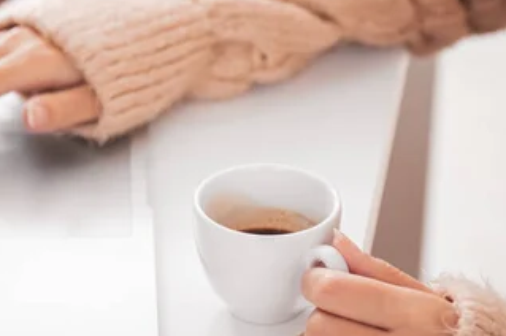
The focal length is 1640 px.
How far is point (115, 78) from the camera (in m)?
0.859
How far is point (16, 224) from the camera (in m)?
0.805
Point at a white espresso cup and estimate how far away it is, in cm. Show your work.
Location: (265, 254)
Opposite edges: (254, 322), (275, 165)
Apparent size = √((275 - 254)² + (322 - 165)²) = 158 px
Physical size ≈ 7.2 cm
Distance from the camera = focal length × physical size / apparent size = 1640 × 7.2 / 158 = 74.7 cm
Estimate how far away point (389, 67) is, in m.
0.935
